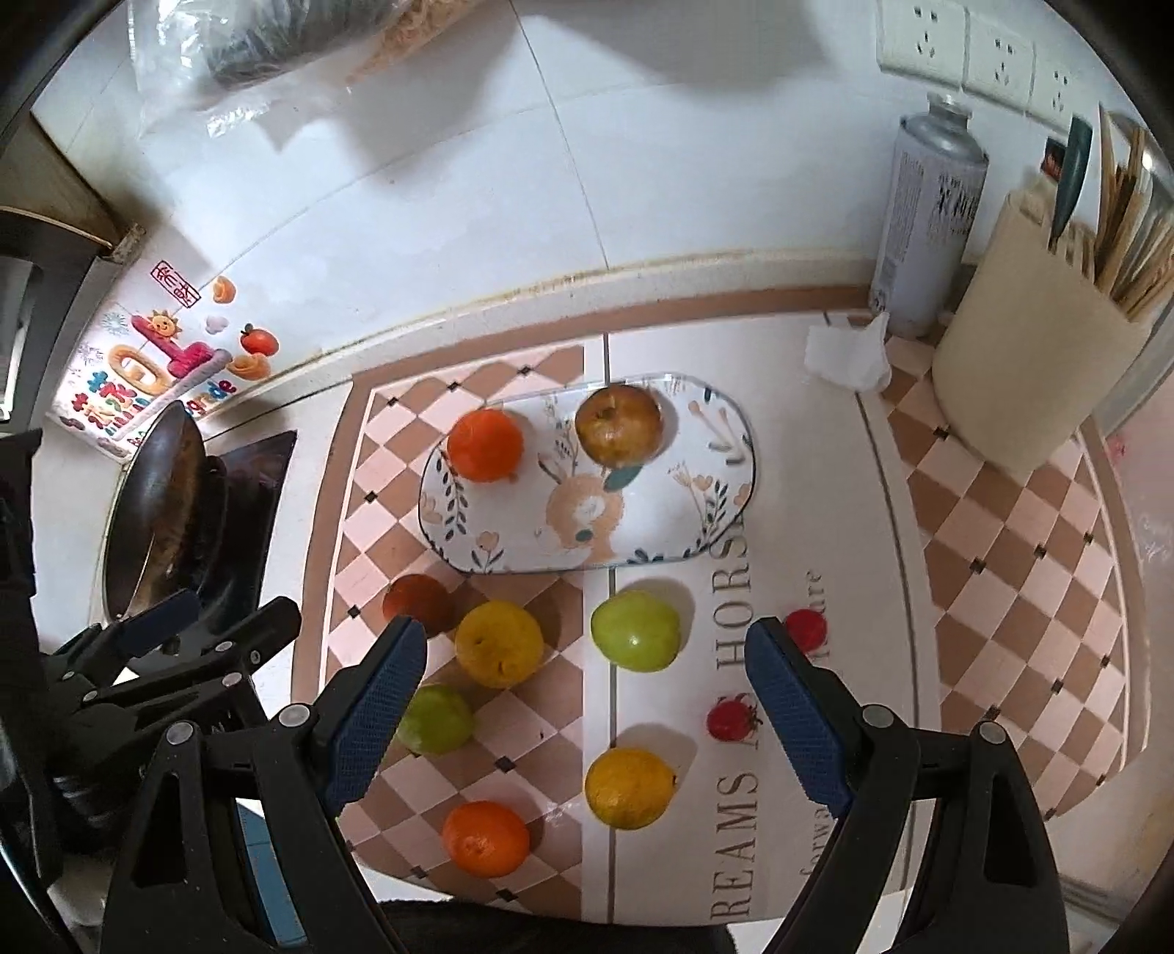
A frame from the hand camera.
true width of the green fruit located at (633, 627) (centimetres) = 5.7
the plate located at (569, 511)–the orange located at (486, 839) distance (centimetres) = 25.9
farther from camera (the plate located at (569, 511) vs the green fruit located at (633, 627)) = plate
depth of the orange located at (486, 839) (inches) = 9.4
